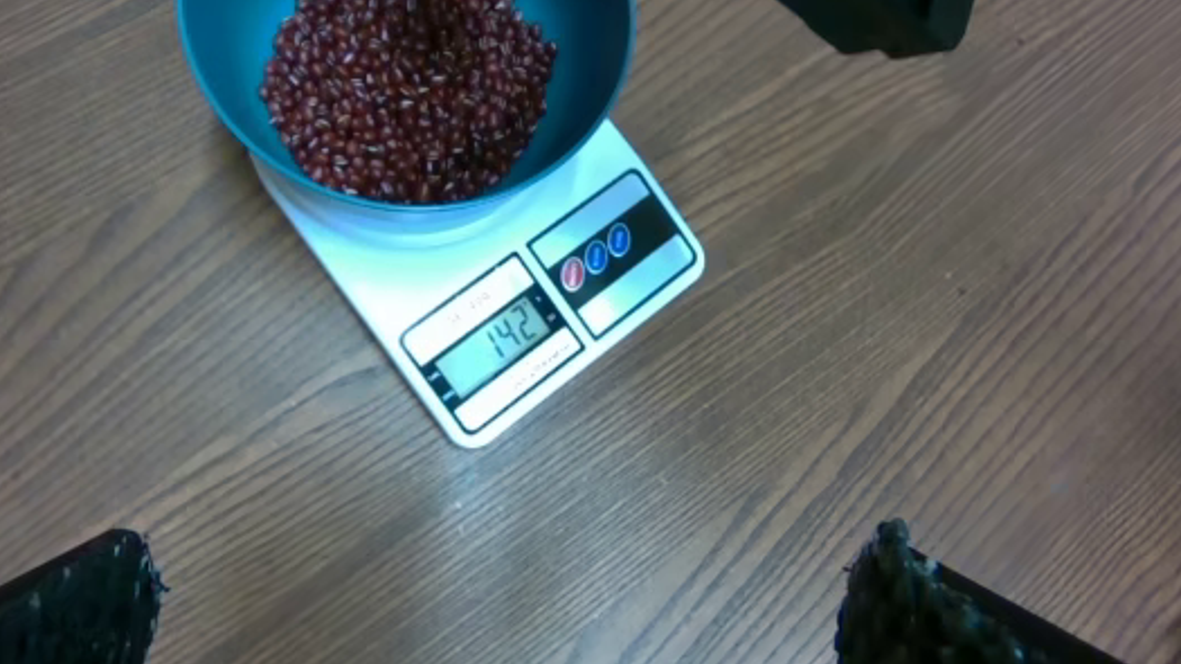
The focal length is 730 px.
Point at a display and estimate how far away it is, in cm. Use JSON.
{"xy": [489, 350], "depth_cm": 33.0}
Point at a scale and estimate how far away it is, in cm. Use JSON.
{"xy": [498, 298], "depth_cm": 33.3}
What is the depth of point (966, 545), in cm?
36.1
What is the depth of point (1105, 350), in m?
0.394
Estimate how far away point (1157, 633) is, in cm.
36.5
